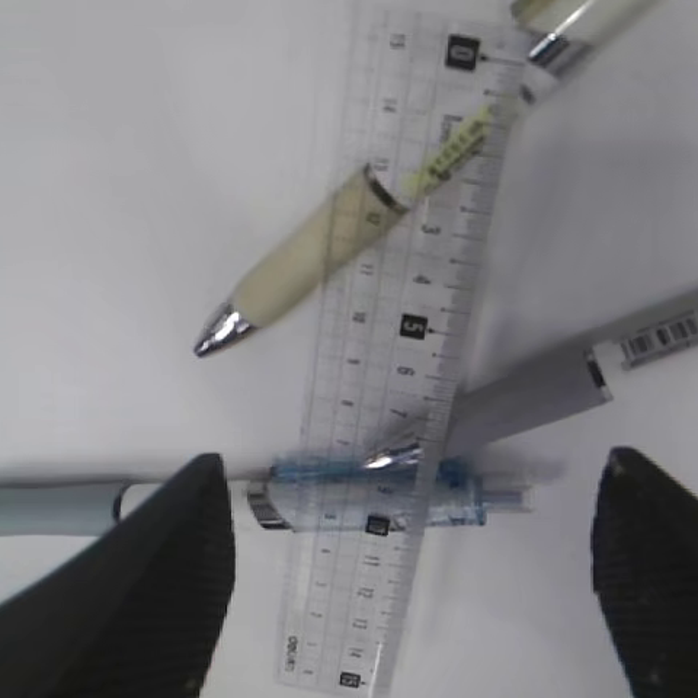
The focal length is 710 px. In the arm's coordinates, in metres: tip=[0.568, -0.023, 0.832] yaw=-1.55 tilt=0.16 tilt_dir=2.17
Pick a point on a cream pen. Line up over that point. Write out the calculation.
Cream pen: at (329, 247)
Where the gripper would land: (423, 391)
Error right in the image ≈ -0.018 m
Error up in the image ≈ 0.028 m
Image right, in the arm's axes = (cos(yaw), sin(yaw)) = (cos(-1.55), sin(-1.55)) = (0.021, -1.000)
Image up, in the arm's axes = (-sin(yaw), cos(yaw)) = (1.000, 0.021)
Move = error right × image right + error up × image up = -0.018 × (0.021, -1.000) + 0.028 × (1.000, 0.021) = (0.028, 0.019) m
Target = tip + move = (0.568, -0.023) + (0.028, 0.019) = (0.596, -0.004) m
Distance to move = √(0.028² + 0.019²) = 0.034 m
Lined up before moving (within 0.02 m)? 0.034 ≥ 0.02, so no
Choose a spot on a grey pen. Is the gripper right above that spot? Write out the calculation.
Grey pen: at (631, 356)
Where the gripper would land: (423, 391)
Error right in the image ≈ 0.040 m
Error up in the image ≈ 0.008 m
Image right, in the arm's axes = (cos(yaw), sin(yaw)) = (cos(-1.55), sin(-1.55)) = (0.021, -1.000)
Image up, in the arm's axes = (-sin(yaw), cos(yaw)) = (1.000, 0.021)
Move = error right × image right + error up × image up = 0.040 × (0.021, -1.000) + 0.008 × (1.000, 0.021) = (0.009, -0.040) m
Target = tip + move = (0.568, -0.023) + (0.009, -0.040) = (0.577, -0.063) m
Distance to move = √(0.009² + (-0.040)²) = 0.041 m
Lined up (within 0.02 m)? 0.041 ≥ 0.02, so no
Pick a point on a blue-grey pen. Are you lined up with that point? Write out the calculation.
Blue-grey pen: at (79, 506)
Where the gripper would land: (423, 391)
Error right in the image ≈ -0.081 m
Error up in the image ≈ -0.039 m
Image right, in the arm's axes = (cos(yaw), sin(yaw)) = (cos(-1.55), sin(-1.55)) = (0.021, -1.000)
Image up, in the arm's axes = (-sin(yaw), cos(yaw)) = (1.000, 0.021)
Move = error right × image right + error up × image up = -0.081 × (0.021, -1.000) + (-0.039) × (1.000, 0.021) = (-0.041, 0.080) m
Target = tip + move = (0.568, -0.023) + (-0.041, 0.080) = (0.527, 0.057) m
Distance to move = √((-0.041)² + 0.080²) = 0.090 m
Lined up (within 0.02 m)? 0.090 ≥ 0.02, so no
